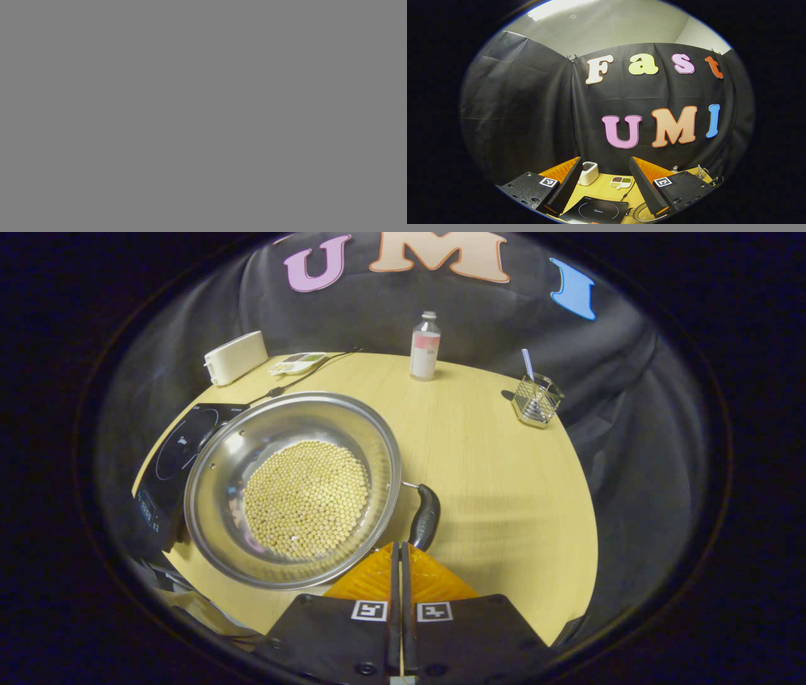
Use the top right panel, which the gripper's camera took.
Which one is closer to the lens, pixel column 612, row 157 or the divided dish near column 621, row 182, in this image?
the divided dish near column 621, row 182
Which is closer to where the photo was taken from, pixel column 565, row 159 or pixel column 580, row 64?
pixel column 565, row 159
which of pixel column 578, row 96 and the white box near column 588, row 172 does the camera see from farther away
pixel column 578, row 96
